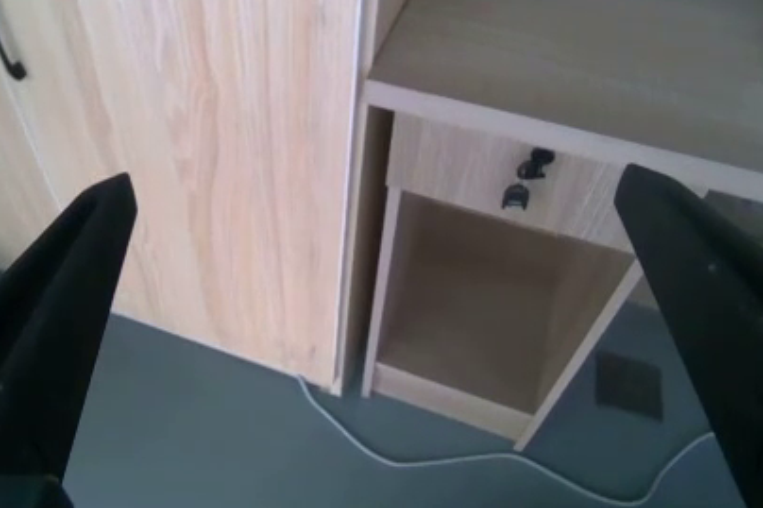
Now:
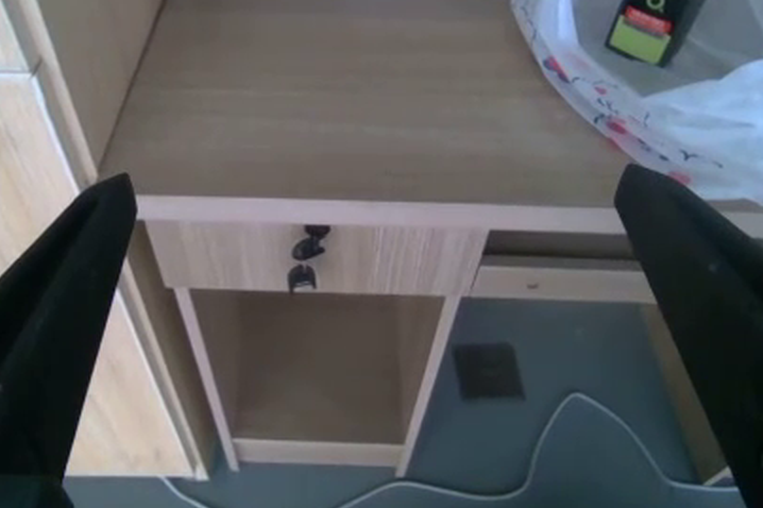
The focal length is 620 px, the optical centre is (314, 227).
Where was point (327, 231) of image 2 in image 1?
[552, 159]
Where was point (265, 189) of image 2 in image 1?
[511, 107]
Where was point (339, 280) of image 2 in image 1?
[544, 211]
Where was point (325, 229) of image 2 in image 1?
[551, 157]
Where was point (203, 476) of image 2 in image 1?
[336, 392]
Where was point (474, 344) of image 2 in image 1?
[622, 356]
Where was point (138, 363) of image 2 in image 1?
[335, 253]
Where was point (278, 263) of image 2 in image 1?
[495, 182]
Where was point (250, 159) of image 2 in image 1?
[500, 82]
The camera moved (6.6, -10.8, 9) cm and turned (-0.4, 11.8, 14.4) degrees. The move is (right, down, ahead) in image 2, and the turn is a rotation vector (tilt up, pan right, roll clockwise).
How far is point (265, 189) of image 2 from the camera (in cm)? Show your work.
In image 1: (511, 107)
Lens distortion: small
With the camera's turn undone = (511, 107) rotated by (0.4, -11.8, -14.4) degrees = (344, 79)
Parallax in y = 79 − 189 = -110 px
Pixels from centre = 79 − 227 = -148 px
Depth = (focal length × move down − pixels from centre × move ahead) / parallax = (620 × (-10.8) − (-148) × 9) / (-110) = (-6696 − (-1332)) / (-110) = -5364 / (-110) = 48.8 cm
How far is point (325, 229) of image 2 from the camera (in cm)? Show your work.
In image 1: (551, 157)
Lens distortion: small
With the camera's turn undone = (551, 157) rotated by (0.4, -11.8, -14.4) degrees = (391, 118)
Parallax in y = 118 − 229 = -111 px
Pixels from centre = 118 − 227 = -109 px
Depth = (focal length × move down − pixels from centre × move ahead) / parallax = (620 × (-10.8) − (-109) × 9) / (-111) = (-6696 − (-981)) / (-111) = -5715 / (-111) = 51.5 cm
